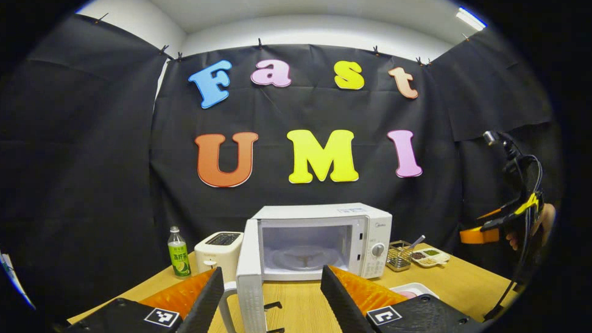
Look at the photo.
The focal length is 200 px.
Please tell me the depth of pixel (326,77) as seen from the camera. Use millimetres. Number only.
1049

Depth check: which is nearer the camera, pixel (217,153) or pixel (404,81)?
pixel (217,153)

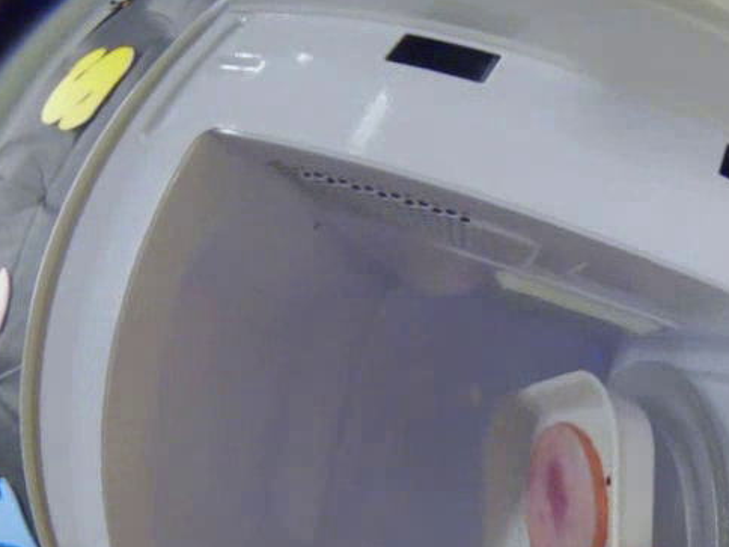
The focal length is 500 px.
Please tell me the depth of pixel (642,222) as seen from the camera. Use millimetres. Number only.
92

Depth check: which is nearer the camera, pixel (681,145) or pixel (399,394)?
pixel (681,145)

